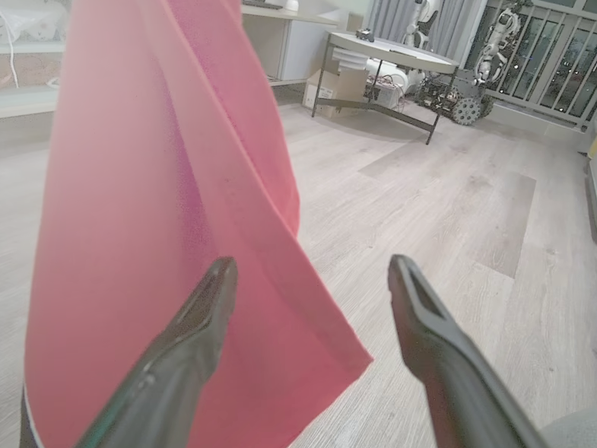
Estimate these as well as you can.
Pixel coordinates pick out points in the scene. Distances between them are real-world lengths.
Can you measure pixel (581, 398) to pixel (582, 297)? 479mm
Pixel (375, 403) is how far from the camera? 758mm
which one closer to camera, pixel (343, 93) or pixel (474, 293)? pixel (474, 293)
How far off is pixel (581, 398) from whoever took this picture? 857mm
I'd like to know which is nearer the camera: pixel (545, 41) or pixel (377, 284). pixel (377, 284)
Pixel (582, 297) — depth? 1214mm
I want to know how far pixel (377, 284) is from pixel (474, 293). 311mm
